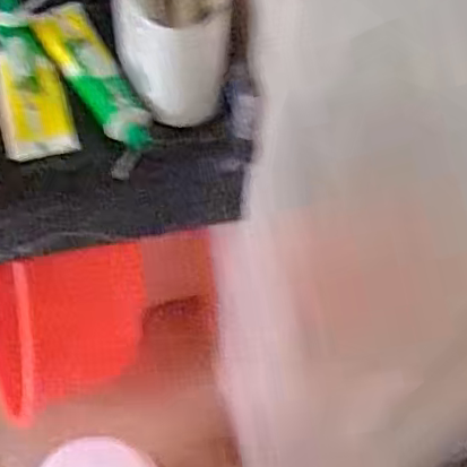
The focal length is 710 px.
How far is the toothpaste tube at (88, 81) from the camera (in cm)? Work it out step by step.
Edges: (50, 8), (139, 151)
True size ≈ 16.0 cm
Size in pixels = √((139 − 50)² + (151 − 8)²) = 168 px
Distance from the camera = focal length × true size ÷ size in pixels = 710 × 16.0 ÷ 168 = 67.6 cm
